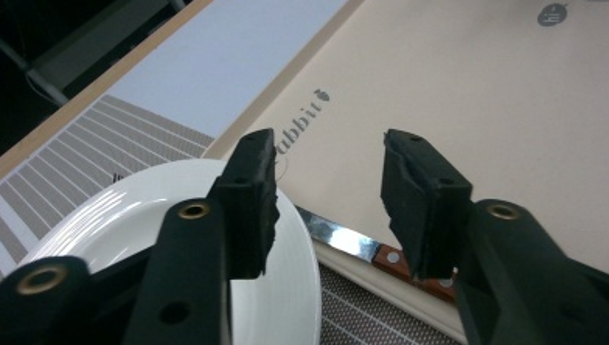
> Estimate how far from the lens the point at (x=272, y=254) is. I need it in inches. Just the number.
7.0
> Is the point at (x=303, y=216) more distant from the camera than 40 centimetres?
nope
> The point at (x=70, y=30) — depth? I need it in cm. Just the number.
148.3
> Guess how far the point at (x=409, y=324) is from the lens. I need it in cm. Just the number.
16.4
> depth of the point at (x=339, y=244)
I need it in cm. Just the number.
19.3
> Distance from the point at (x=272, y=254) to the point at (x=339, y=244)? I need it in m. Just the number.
0.040
